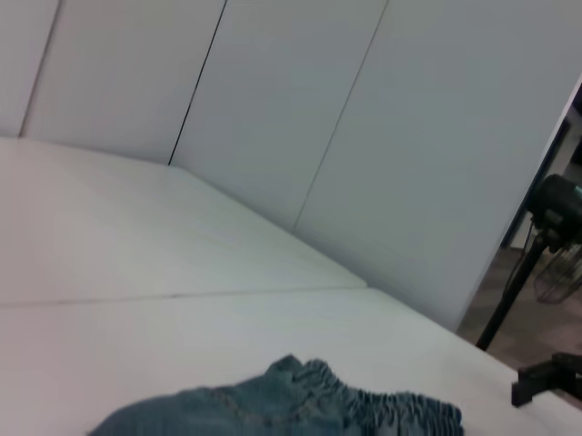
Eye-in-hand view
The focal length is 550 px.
In this image, the depth of point x=346, y=157 is roughly 107.9 centimeters.
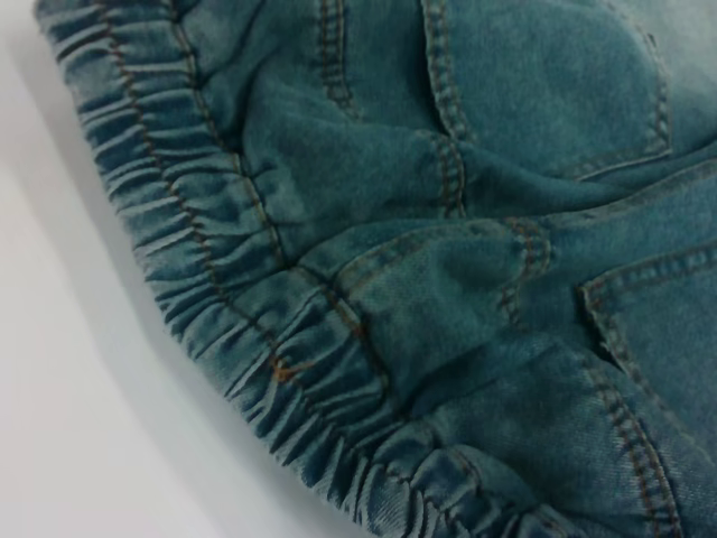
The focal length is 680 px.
In this image, the depth of point x=281, y=116 is roughly 22.6 centimeters.
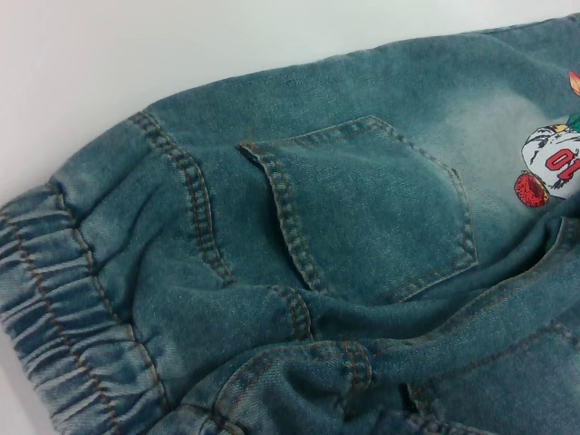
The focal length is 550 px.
In this image, the depth of point x=267, y=83 is roughly 31.3 centimeters.
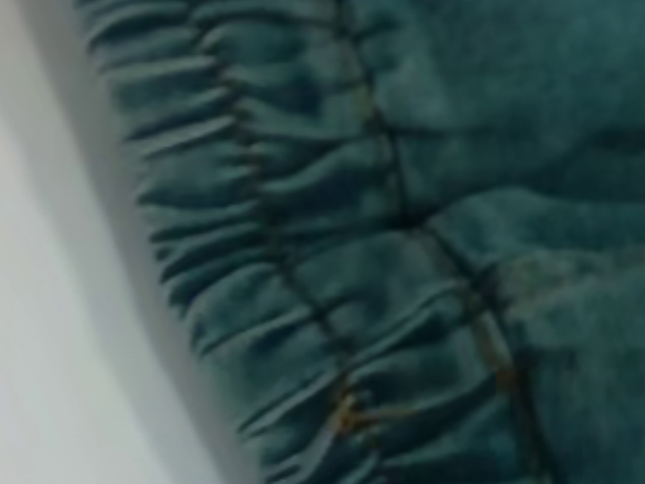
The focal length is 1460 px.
In this image, the depth of point x=364, y=456 is roughly 22.1 centimeters.
